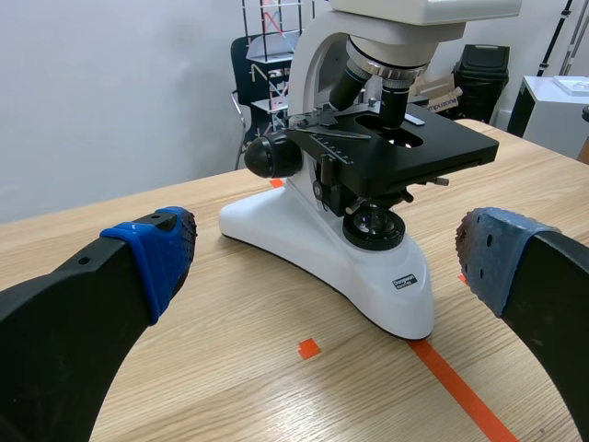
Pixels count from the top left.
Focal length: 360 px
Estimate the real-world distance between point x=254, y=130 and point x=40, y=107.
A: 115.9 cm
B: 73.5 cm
B
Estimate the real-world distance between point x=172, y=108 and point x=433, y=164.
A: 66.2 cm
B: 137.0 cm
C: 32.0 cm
B
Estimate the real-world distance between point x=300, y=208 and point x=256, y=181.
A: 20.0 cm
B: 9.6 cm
A
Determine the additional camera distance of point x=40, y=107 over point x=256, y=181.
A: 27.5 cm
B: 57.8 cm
B
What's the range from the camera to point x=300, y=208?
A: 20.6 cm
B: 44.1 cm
B
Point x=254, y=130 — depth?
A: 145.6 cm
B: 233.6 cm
A
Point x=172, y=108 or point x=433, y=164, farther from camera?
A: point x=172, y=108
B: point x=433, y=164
A
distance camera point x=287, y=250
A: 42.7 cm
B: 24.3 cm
A
